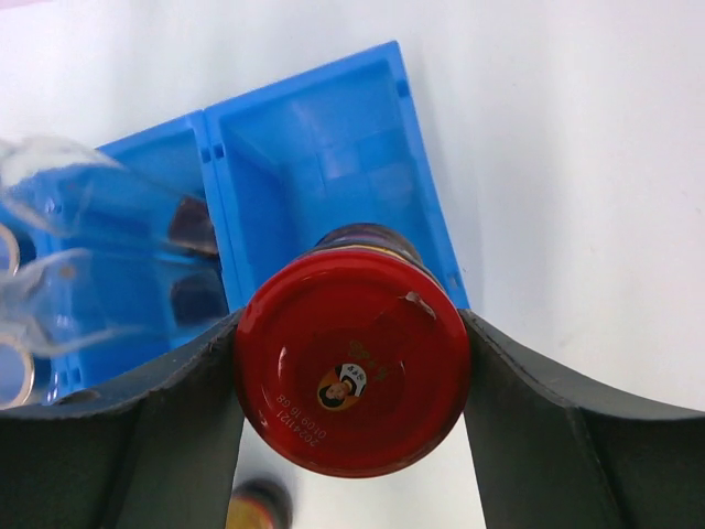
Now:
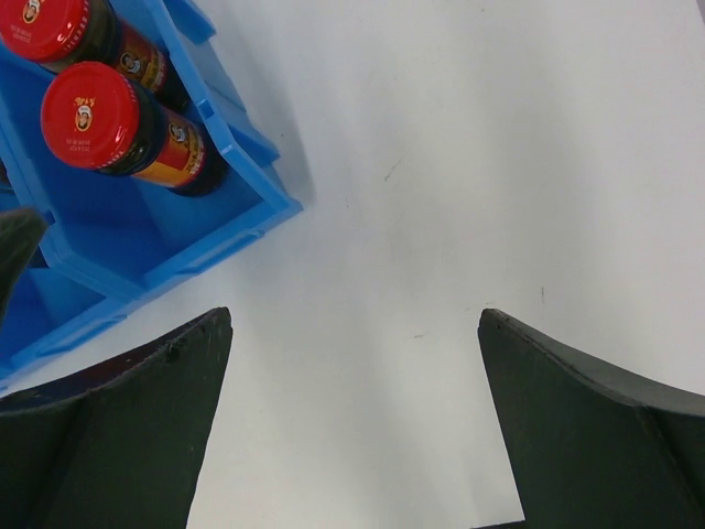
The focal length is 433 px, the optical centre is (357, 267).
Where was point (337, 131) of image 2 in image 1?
[521, 284]
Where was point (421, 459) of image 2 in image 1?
out of view
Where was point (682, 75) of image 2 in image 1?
out of view
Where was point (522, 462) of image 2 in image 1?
on the gripper
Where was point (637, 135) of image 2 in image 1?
out of view
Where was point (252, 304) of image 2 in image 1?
hidden
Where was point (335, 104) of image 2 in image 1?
[525, 256]
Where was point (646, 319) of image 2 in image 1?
out of view
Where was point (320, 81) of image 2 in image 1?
[515, 229]
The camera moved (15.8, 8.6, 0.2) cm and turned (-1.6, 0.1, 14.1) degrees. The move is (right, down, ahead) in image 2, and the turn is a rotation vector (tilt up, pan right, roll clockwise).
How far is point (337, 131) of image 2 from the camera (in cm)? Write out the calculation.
Match in image 1: (521, 284)
Lens distortion: small
With the camera's turn undone = (521, 284) rotated by (1.6, -0.1, -14.1) degrees = (518, 232)
Parallax in x = 518 - 337 = 181 px
Pixels from centre = 518 - 357 = 161 px
Depth = (focal length × move right - pixels from centre × move ahead) / parallax = (433 × 15.8 - 161 × 0.2) / 181 = (6841.4 - 32.2) / 181 = 6809.2 / 181 = 37.6 cm
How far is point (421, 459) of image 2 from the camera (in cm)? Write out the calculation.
Match in image 1: out of view, so can't triangulate
Estimated depth ≈ 35.9 cm
